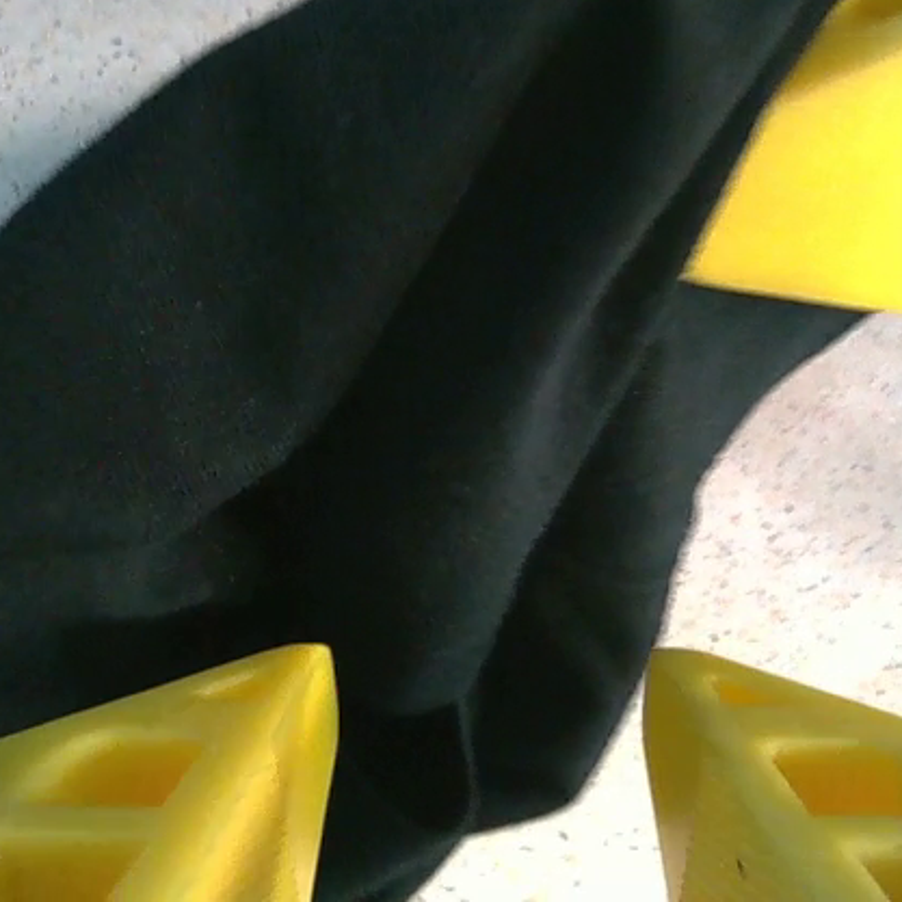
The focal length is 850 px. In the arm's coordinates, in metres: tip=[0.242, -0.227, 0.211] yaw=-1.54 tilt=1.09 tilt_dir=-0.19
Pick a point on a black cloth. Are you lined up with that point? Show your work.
Black cloth: pixel (340, 360)
Where the gripper would land if it went straight down: (425, 726)
Gap right in the image ≈ -0.023 m
Gap up in the image ≈ 0.028 m
Image right, in the arm's axes = (cos(yaw), sin(yaw)) = (cos(-1.54), sin(-1.54)) = (0.031, -1.000)
Image up, in the arm's axes = (-sin(yaw), cos(yaw)) = (1.000, 0.031)
Move = gap right × image right + gap up × image up = -0.023 × (0.031, -1.000) + 0.028 × (1.000, 0.031) = (0.027, 0.024) m
Target = tip + move = (0.242, -0.227) + (0.027, 0.024) = (0.269, -0.203) m
Length of the move = √(0.027² + 0.024²) = 0.036 m
Lined up (within 0.02 m)? 0.036 ≥ 0.02, so no
